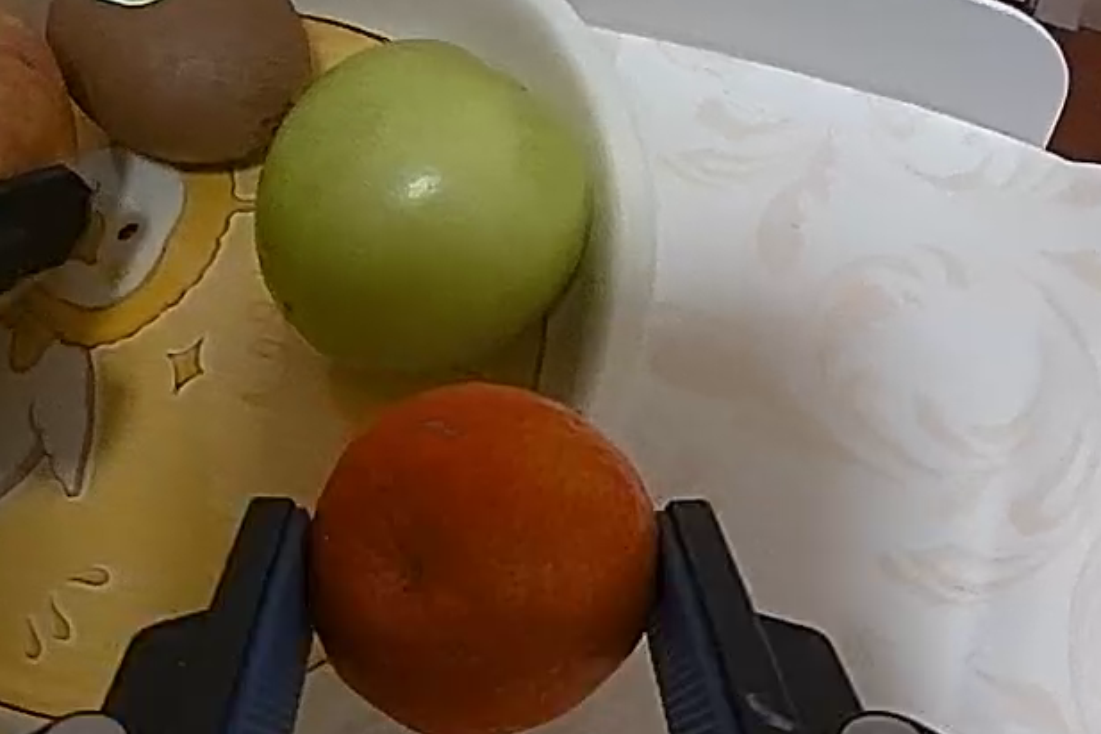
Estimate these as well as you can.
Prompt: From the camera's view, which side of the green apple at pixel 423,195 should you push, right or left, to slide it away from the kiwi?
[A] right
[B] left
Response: [B]

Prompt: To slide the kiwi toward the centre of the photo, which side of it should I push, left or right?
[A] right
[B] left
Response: [B]

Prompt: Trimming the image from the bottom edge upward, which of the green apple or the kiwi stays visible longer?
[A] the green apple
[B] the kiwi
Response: [B]

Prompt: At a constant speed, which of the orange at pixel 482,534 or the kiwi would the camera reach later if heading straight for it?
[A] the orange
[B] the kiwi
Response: [B]

